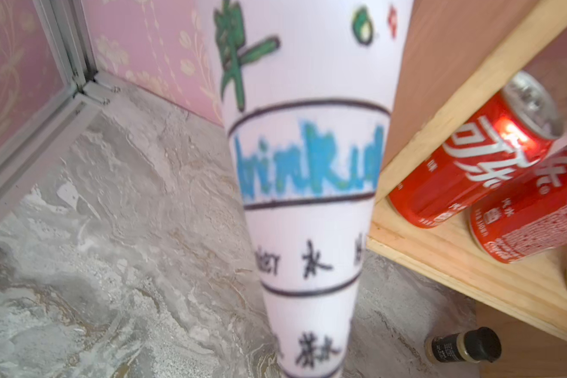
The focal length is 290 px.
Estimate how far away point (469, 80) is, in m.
0.125
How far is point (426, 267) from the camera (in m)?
0.250
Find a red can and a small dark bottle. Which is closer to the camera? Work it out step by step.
Red can: pixel (507, 137), depth ~ 17.2 cm
Small dark bottle: pixel (475, 345), depth ~ 38.7 cm
Comparison: 17.2 < 38.7
Closer: red can
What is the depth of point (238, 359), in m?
0.359
